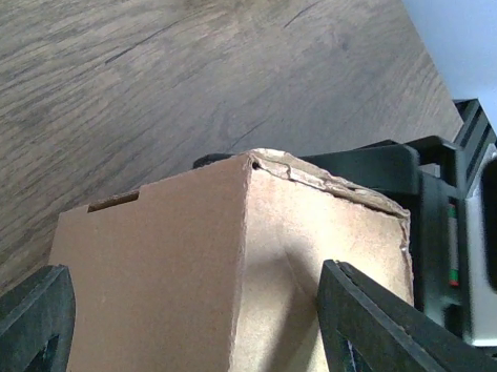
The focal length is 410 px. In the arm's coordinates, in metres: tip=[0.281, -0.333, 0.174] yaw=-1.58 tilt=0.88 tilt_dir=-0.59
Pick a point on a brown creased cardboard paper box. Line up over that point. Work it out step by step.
Brown creased cardboard paper box: pixel (194, 268)
Going straight down, the gripper lands at: (196, 288)
Error right in the picture ≈ 0.000 m
Error up in the picture ≈ 0.004 m
Picture right, in the arm's axes = (cos(yaw), sin(yaw)) = (cos(-1.58), sin(-1.58)) = (-0.009, -1.000)
Picture up, in the arm's axes = (-sin(yaw), cos(yaw)) = (1.000, -0.009)
Move = error right · picture right + error up · picture up = 0.000 · (-0.009, -1.000) + 0.004 · (1.000, -0.009) = (0.004, 0.000) m
Goal = tip + move = (0.281, -0.333) + (0.004, 0.000) = (0.285, -0.333) m
Distance to move = √(0.004² + 0.000²) = 0.004 m
Lined up before the move (within 0.02 m)? 0.004 < 0.02, so yes
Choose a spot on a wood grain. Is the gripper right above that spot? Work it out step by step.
Wood grain: pixel (45, 70)
Going straight down, the gripper lands at: (196, 288)
Error right in the picture ≈ -0.003 m
Error up in the picture ≈ 0.117 m
Picture right, in the arm's axes = (cos(yaw), sin(yaw)) = (cos(-1.58), sin(-1.58)) = (-0.009, -1.000)
Picture up, in the arm's axes = (-sin(yaw), cos(yaw)) = (1.000, -0.009)
Move = error right · picture right + error up · picture up = -0.003 · (-0.009, -1.000) + 0.117 · (1.000, -0.009) = (0.117, 0.002) m
Goal = tip + move = (0.281, -0.333) + (0.117, 0.002) = (0.398, -0.331) m
Distance to move = √(0.117² + 0.002²) = 0.117 m
Lined up (within 0.02 m)? 0.117 ≥ 0.02, so no
